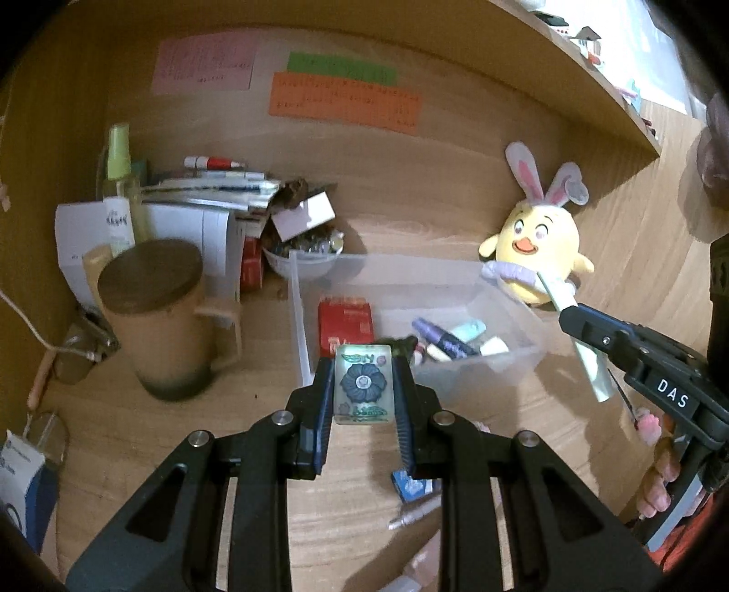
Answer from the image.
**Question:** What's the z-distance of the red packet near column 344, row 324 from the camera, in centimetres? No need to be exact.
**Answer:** 28 centimetres

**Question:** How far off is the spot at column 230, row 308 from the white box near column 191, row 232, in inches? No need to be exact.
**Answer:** 4 inches

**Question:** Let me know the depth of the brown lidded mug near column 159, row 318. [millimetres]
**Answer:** 146 millimetres

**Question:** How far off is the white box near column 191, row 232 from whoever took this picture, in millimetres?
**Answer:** 209 millimetres

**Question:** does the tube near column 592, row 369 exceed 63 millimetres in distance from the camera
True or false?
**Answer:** True

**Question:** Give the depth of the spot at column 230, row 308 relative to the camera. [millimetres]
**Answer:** 183 millimetres

